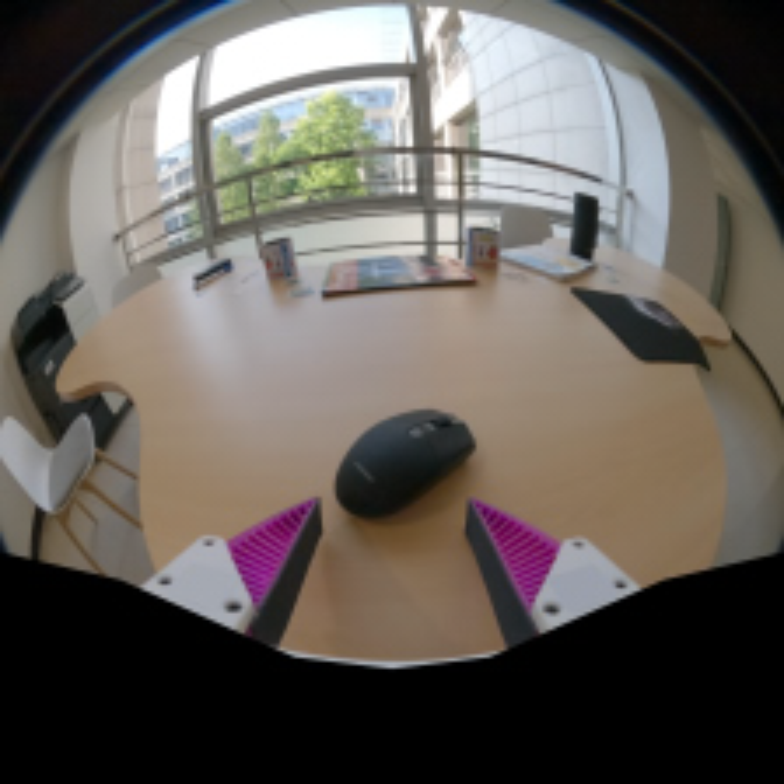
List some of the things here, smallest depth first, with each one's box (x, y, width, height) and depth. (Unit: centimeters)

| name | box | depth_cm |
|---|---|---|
| black computer mouse | [336, 410, 140, 108] | 19.3 |
| small cardboard box | [466, 228, 34, 38] | 54.2 |
| small cardboard box | [262, 238, 36, 42] | 57.5 |
| black speaker | [570, 192, 28, 67] | 62.4 |
| white chair | [500, 203, 53, 45] | 128.8 |

